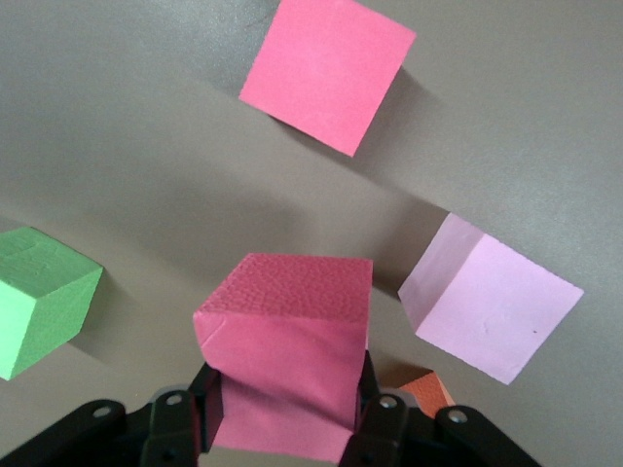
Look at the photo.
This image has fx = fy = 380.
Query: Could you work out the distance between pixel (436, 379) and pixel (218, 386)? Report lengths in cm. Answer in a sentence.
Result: The distance separating pixel (436, 379) and pixel (218, 386) is roughly 17.6 cm.
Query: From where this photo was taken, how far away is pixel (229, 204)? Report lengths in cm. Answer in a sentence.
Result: Judging by eye, pixel (229, 204) is 24.7 cm from the camera.
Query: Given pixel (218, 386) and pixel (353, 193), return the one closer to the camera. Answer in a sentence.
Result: From the camera's viewpoint, the closer of pixel (218, 386) and pixel (353, 193) is pixel (218, 386).
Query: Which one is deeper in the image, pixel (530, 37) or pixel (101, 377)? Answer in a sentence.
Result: As for pixel (101, 377) and pixel (530, 37), the farther away is pixel (101, 377).
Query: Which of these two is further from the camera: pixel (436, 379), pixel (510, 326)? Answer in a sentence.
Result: Looking at pixel (436, 379) and pixel (510, 326), the one further back is pixel (436, 379).
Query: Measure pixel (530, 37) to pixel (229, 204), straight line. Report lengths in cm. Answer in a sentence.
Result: distance from pixel (530, 37) to pixel (229, 204) is roughly 20.2 cm
